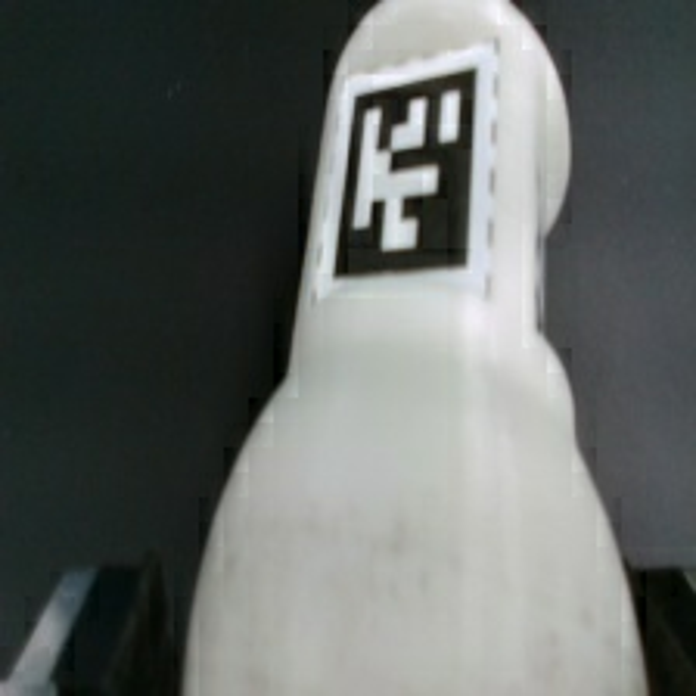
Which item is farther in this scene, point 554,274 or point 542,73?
point 554,274

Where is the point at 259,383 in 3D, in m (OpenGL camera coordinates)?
(-0.021, -0.005, -0.109)

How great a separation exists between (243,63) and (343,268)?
68 millimetres

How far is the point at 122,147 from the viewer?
0.396ft

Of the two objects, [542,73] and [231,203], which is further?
[231,203]

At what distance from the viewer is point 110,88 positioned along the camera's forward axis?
0.124 m

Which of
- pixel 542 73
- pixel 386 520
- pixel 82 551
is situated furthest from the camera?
pixel 82 551

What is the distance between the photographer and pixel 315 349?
6.5cm

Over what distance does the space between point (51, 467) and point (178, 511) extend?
29mm

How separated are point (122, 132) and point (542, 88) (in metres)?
0.098

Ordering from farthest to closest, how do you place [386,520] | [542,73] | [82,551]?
[82,551] > [542,73] > [386,520]

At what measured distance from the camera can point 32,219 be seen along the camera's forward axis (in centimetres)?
11.8

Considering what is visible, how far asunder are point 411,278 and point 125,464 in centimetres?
7.4

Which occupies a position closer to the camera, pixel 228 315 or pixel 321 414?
pixel 321 414

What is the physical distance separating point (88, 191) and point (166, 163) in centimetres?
1.9

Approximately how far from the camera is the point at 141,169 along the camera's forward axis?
11.9 centimetres

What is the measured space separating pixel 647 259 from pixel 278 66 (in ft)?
0.298

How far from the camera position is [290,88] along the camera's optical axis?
0.399ft

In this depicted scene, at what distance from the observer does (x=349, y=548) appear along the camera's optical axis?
0.154 feet

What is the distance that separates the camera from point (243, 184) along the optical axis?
0.386 ft

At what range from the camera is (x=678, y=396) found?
0.106 metres

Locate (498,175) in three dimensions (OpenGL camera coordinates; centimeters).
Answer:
(1.9, 1.3, -6.6)

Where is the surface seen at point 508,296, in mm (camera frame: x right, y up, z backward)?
(19, 3, -62)
